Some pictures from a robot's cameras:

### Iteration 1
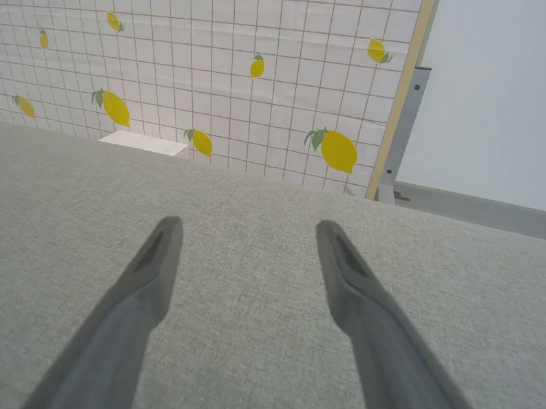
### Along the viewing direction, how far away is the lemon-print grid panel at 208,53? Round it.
74 cm

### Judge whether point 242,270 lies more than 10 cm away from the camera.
Yes

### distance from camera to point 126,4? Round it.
73 cm


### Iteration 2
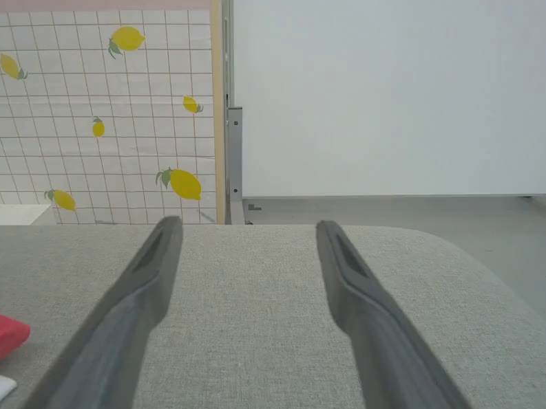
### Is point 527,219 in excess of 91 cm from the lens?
Yes

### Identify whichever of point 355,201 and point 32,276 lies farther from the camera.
Point 355,201

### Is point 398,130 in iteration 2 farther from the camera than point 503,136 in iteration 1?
Yes

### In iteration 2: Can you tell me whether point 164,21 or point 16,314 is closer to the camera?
Point 16,314


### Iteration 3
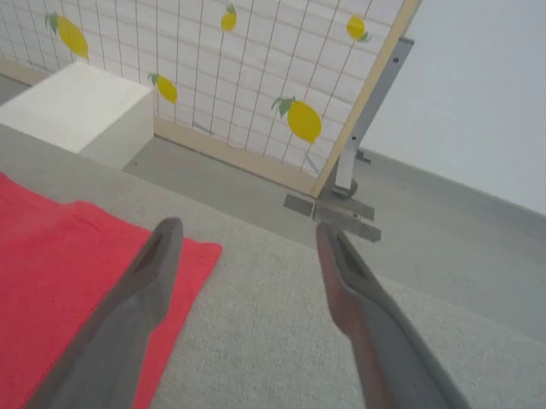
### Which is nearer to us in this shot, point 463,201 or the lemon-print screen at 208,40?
The lemon-print screen at 208,40

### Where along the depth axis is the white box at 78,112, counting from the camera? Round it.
68 cm

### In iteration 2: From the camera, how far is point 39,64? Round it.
72 cm

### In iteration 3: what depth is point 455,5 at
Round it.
71 cm

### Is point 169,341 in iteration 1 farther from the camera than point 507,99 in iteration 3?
No

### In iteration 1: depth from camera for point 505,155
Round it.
88 cm

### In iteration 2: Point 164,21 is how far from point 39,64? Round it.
31 cm

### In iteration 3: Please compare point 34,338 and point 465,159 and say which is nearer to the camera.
Point 34,338

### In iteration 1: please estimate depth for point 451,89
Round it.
84 cm

